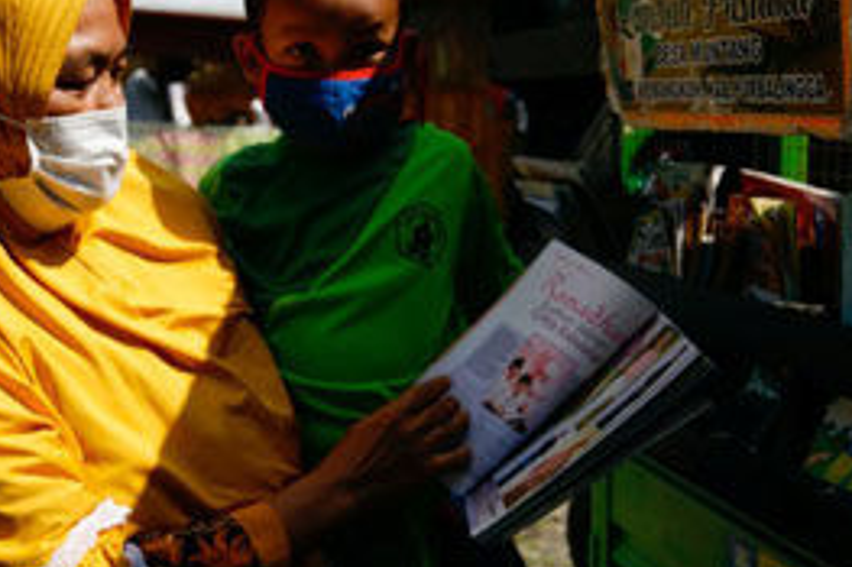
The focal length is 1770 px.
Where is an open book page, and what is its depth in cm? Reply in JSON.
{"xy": [536, 351], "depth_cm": 139.4}
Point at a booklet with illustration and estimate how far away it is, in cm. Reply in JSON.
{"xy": [562, 387], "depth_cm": 138.0}
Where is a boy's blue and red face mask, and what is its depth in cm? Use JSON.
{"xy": [335, 95], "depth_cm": 146.9}
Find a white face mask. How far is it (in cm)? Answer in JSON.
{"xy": [56, 157], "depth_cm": 139.4}
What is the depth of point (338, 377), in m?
1.453
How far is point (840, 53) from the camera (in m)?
1.424
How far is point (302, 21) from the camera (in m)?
1.469
